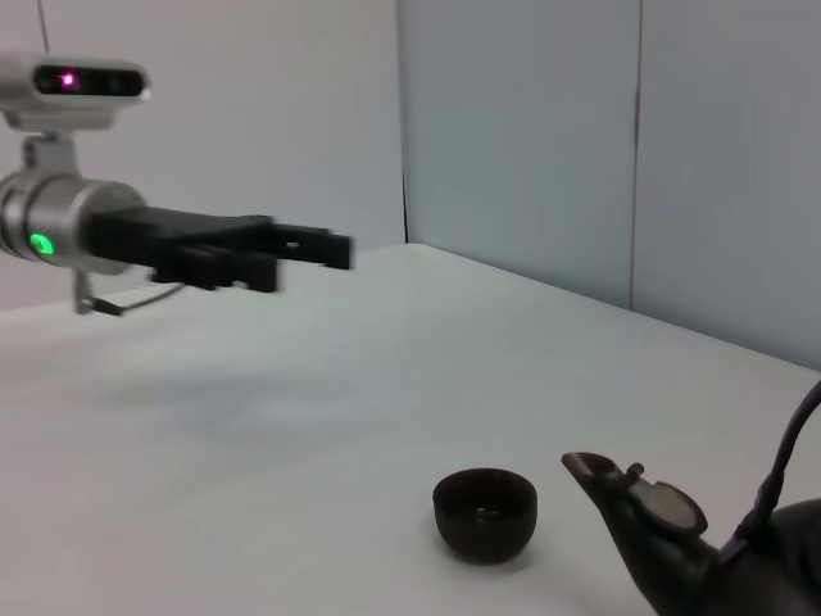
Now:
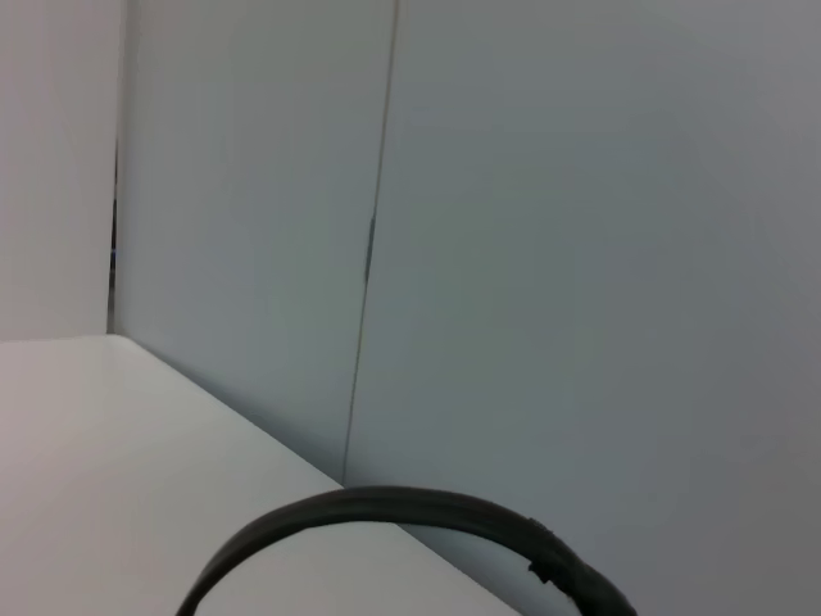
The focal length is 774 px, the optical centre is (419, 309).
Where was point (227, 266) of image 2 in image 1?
[505, 161]
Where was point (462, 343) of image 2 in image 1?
[730, 170]
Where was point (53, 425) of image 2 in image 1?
[400, 295]
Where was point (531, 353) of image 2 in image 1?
[796, 162]
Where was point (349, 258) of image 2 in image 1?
[617, 126]
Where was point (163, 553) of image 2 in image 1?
[517, 353]
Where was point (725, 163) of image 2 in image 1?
out of view
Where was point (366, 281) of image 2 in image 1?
[635, 141]
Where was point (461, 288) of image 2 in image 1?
[725, 124]
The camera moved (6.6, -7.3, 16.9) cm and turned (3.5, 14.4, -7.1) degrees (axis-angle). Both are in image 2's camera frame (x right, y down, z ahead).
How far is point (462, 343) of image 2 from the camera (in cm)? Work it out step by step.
In image 1: (730, 170)
Lens distortion: small
With the camera's turn undone = (730, 170) rotated by (-3.5, -14.4, 7.1) degrees = (530, 251)
Shift in y = 251 - 343 = -92 px
Pixels from centre = 251 - 309 = -58 px
Depth = (focal length * move down - pixels from centre * move ahead) / shift = (774 * (-7.3) - (-58) * 16.9) / (-92) = (-5650.2 - (-980.2)) / (-92) = -4670 / (-92) = 50.8 cm
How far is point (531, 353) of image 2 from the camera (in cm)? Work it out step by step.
In image 1: (796, 162)
Lens distortion: small
With the camera's turn undone = (796, 162) rotated by (-3.5, -14.4, 7.1) degrees = (587, 253)
Shift in y = 253 - 353 = -100 px
Pixels from centre = 253 - 309 = -56 px
Depth = (focal length * move down - pixels from centre * move ahead) / shift = (774 * (-7.3) - (-56) * 16.9) / (-100) = (-5650.2 - (-946.4)) / (-100) = -4703.8 / (-100) = 47.0 cm
